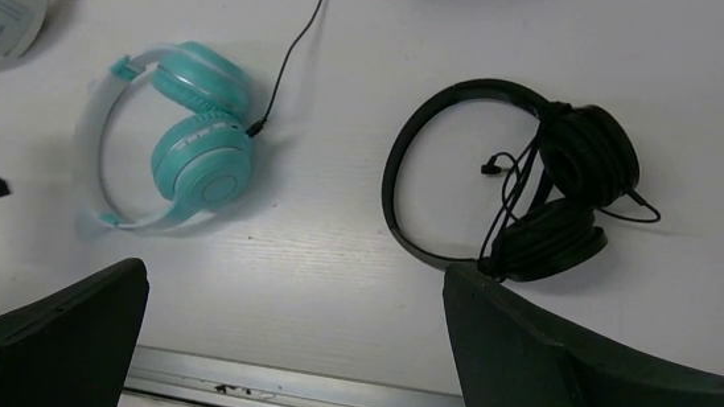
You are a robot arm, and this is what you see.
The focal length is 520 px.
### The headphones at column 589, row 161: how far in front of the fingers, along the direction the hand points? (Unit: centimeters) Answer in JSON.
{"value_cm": 15.1}

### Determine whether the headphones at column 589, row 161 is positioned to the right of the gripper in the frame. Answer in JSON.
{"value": true}

